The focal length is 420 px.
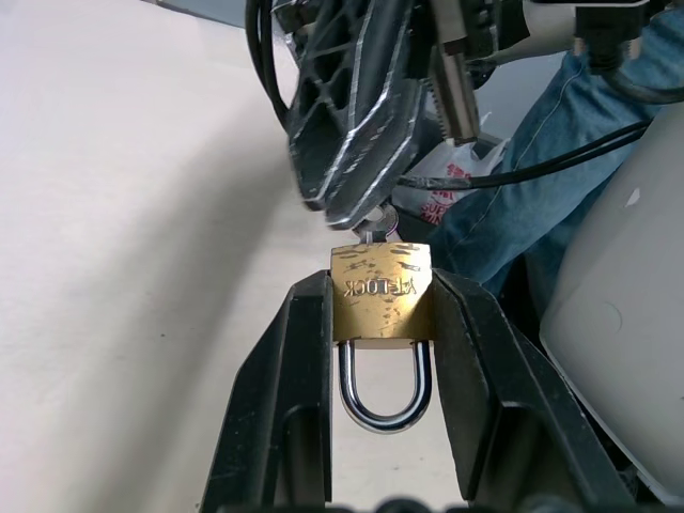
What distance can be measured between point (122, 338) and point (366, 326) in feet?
0.544

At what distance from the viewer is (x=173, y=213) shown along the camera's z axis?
278 mm

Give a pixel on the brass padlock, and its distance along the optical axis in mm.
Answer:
(379, 297), 90 mm

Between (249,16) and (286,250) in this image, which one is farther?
(286,250)

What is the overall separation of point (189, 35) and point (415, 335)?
0.490m

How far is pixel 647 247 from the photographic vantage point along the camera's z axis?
0.233 meters

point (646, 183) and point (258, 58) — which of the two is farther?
point (646, 183)

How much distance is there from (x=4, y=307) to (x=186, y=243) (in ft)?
0.323

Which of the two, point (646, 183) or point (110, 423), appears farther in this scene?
point (646, 183)

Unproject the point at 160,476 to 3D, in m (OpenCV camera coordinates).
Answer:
(-0.076, 0.091, 0.173)

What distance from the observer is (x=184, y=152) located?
1.069 ft

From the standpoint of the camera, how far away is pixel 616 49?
0.140 meters

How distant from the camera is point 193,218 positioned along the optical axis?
0.926ft

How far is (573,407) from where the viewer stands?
0.201 ft

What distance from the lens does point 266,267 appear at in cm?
27.7

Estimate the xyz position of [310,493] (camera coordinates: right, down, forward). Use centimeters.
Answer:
(-0.5, 3.7, 6.6)

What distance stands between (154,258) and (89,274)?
3.6 cm

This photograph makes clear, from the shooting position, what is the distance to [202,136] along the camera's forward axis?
0.349m
